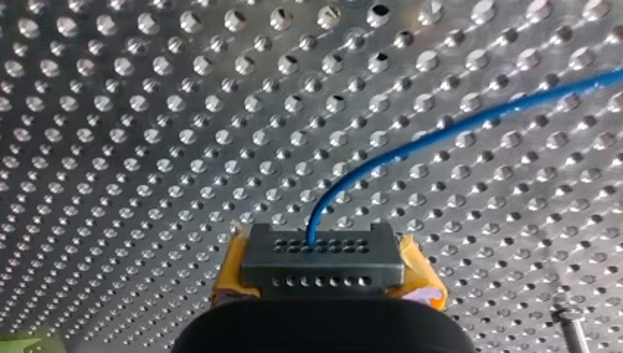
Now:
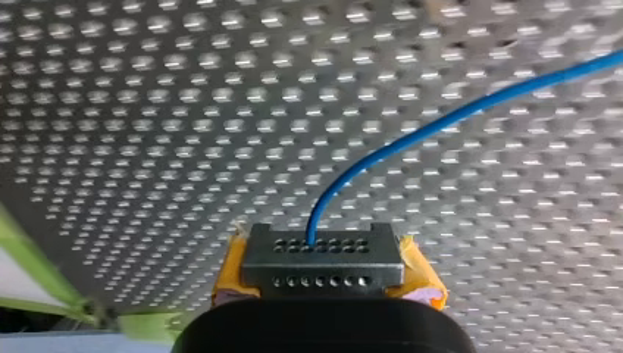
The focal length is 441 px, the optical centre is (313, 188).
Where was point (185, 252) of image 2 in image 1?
[29, 280]
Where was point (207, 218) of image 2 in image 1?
[39, 248]
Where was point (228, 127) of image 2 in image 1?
[33, 164]
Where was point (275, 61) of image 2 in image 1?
[56, 106]
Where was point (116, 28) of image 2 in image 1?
out of view
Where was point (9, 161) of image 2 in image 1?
out of view
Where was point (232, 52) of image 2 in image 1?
[16, 97]
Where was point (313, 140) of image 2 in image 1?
[113, 177]
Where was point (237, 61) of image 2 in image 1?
[22, 105]
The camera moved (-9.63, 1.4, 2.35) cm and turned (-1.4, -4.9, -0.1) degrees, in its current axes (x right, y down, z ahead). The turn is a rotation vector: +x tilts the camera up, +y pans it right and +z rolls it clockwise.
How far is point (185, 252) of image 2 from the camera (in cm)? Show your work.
Match in image 1: (29, 280)
Lens distortion: small
With the camera's turn undone = (29, 280) rotated by (1.4, 4.9, 0.1) degrees = (81, 264)
Disparity in x = 81 - 185 = -104 px
Pixels from centre = 81 - 313 = -232 px
Depth = (focal length * move right - pixels from centre * move ahead) / disparity = (441 * (-9.63) - (-232) * 2.35) / (-104) = (-4246.83 - (-545.2)) / (-104) = -3701.63 / (-104) = 35.6 cm
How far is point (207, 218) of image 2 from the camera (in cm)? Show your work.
Match in image 1: (39, 248)
Lens distortion: small
With the camera's turn undone = (39, 248) rotated by (1.4, 4.9, 0.1) degrees = (89, 234)
Disparity in x = 89 - 207 = -118 px
Pixels from centre = 89 - 313 = -224 px
Depth = (focal length * move right - pixels from centre * move ahead) / disparity = (441 * (-9.63) - (-224) * 2.35) / (-118) = (-4246.83 - (-526.4)) / (-118) = -3720.43 / (-118) = 31.5 cm
